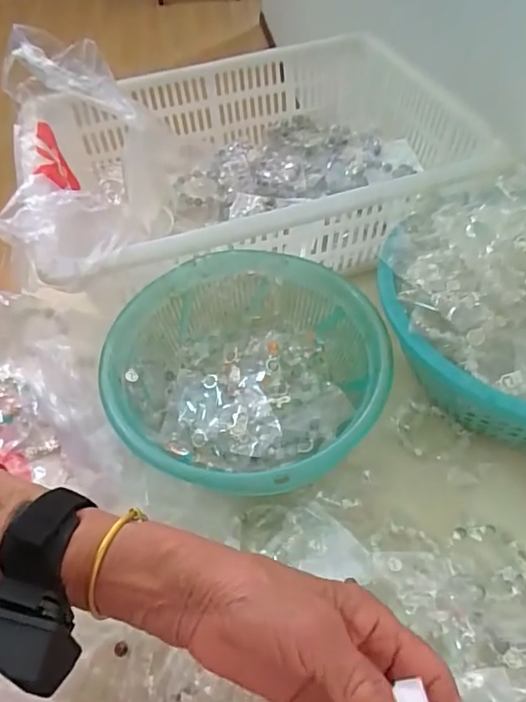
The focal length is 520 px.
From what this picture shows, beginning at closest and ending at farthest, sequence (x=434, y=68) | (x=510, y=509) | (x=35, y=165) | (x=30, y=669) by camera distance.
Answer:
1. (x=30, y=669)
2. (x=510, y=509)
3. (x=35, y=165)
4. (x=434, y=68)

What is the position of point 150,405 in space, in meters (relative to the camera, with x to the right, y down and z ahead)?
(-0.098, 0.048, 0.453)

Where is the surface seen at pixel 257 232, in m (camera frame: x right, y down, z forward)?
(-0.005, -0.109, 0.485)

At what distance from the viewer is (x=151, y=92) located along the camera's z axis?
0.710 metres

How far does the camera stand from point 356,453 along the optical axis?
0.468 m

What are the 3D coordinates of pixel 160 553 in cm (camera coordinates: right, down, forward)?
(-5.1, 10.1, 25.8)

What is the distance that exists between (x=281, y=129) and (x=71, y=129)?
0.931 feet

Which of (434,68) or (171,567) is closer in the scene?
(171,567)

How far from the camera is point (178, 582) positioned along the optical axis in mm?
249

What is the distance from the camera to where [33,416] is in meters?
0.500

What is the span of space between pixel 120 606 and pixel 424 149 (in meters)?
0.622

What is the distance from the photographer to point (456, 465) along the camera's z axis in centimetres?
46.0

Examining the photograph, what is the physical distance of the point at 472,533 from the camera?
0.415 meters

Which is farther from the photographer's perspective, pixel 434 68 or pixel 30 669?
pixel 434 68

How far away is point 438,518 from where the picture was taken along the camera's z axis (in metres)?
0.427

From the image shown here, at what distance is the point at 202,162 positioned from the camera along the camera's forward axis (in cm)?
72.9

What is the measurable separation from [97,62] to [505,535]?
593 mm

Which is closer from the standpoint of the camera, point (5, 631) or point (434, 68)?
point (5, 631)

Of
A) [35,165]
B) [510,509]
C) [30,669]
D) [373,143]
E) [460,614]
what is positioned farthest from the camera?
[373,143]

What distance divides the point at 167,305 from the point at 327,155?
0.333 m

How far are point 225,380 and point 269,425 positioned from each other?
61 mm

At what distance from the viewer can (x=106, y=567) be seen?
26.0cm

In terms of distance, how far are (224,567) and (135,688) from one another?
182 millimetres
